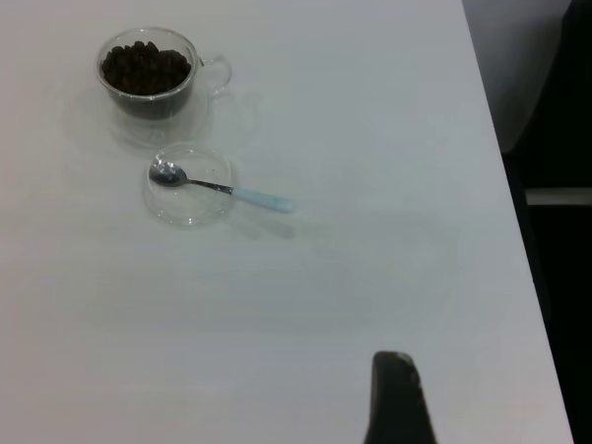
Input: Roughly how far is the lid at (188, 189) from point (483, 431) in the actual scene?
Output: 31.8 centimeters
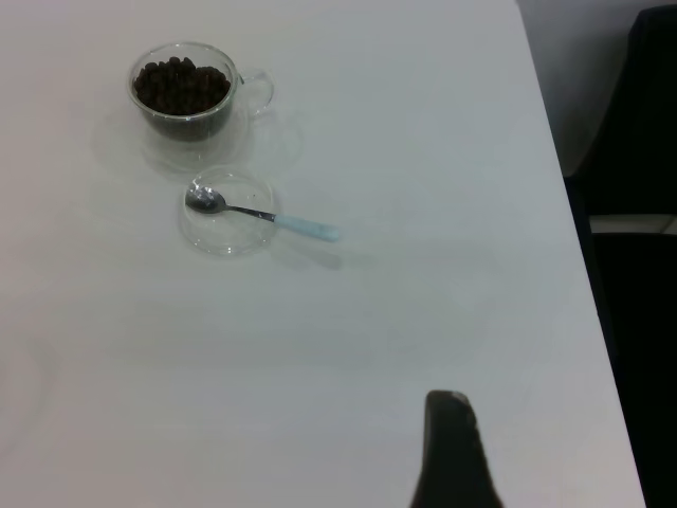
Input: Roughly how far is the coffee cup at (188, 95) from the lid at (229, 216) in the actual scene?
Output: 10.3 centimeters
